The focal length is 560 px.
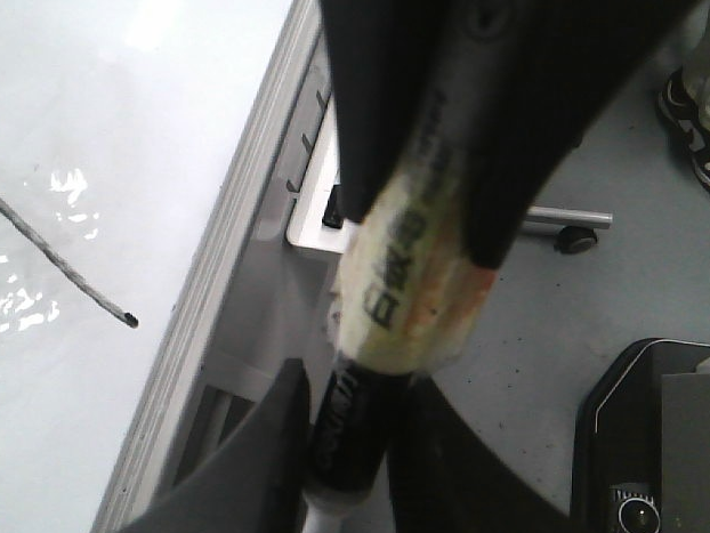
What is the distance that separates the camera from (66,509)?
208mm

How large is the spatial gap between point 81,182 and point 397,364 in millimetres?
179

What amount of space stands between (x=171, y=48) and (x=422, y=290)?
0.214 metres

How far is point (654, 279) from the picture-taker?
101.3 cm

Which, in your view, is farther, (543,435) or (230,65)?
(543,435)

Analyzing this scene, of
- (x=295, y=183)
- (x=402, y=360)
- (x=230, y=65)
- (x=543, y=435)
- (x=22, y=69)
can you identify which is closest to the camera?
(x=402, y=360)

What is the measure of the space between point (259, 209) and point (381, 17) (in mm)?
204

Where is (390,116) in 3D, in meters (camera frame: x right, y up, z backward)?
(0.005, 0.021, -0.077)

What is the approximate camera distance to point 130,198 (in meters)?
0.234

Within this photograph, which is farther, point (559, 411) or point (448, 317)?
point (559, 411)

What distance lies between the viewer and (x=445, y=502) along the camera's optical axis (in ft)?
0.241

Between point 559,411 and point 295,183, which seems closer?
point 295,183

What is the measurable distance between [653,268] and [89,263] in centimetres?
102.2

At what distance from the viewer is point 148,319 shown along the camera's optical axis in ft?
0.763

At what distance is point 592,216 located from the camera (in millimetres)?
1004

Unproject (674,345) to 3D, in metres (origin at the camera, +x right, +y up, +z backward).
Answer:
(0.481, -0.118, -0.864)

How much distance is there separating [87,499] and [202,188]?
0.428 feet

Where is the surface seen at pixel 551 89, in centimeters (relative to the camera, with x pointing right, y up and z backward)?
(2.3, 2.1, -6.5)

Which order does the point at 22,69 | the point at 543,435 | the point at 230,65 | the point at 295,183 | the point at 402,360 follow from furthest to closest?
the point at 543,435, the point at 295,183, the point at 230,65, the point at 22,69, the point at 402,360

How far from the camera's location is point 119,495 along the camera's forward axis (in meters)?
0.218

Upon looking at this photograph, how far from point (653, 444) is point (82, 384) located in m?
0.780

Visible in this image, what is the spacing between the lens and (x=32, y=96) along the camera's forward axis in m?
0.218

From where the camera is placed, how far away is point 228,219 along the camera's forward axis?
256mm
